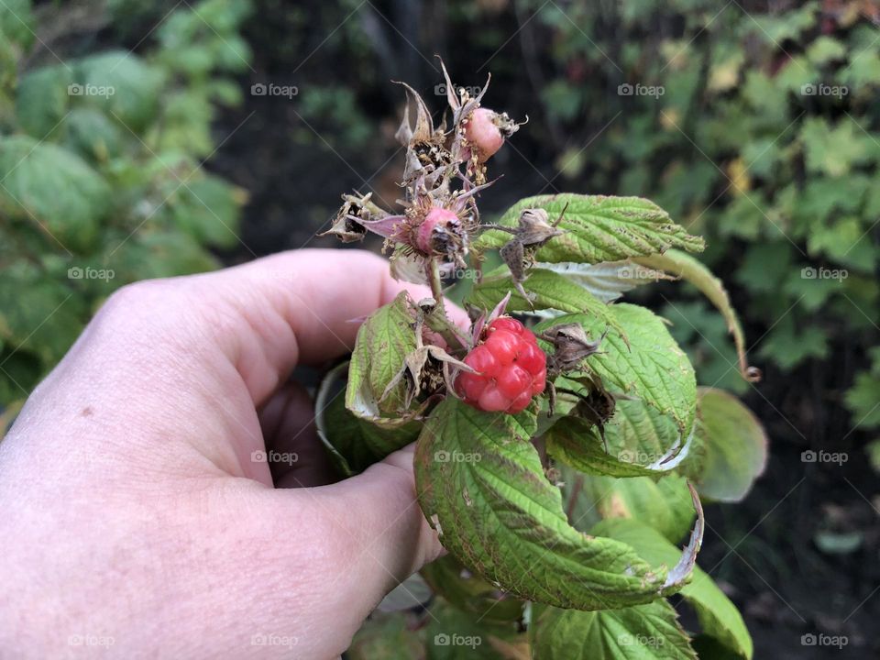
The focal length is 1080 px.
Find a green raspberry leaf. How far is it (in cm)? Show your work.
Location: (520, 516)
Edge pixels: (423, 434), (632, 604)
Span in pixels = sqrt((632 - 423)^2 + (604 - 434)^2) = 269 px
Physical span ≈ 4.7 cm
Distance from the camera = focal length * physical span / span in pixels = 1080 * 4.7 / 269 = 18.9 cm
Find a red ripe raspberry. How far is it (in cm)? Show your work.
Location: (503, 368)
Edge pixels: (481, 410), (525, 328)
Span in pixels = sqrt((525 - 481)^2 + (410 - 328)^2) = 93 px
Physical span ≈ 1.6 cm
Distance from the camera = focal length * physical span / span in pixels = 1080 * 1.6 / 93 = 18.6 cm
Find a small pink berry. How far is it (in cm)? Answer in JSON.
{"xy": [484, 133], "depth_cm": 19.4}
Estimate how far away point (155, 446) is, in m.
0.209
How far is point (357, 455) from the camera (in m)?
0.239
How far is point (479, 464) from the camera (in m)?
0.189
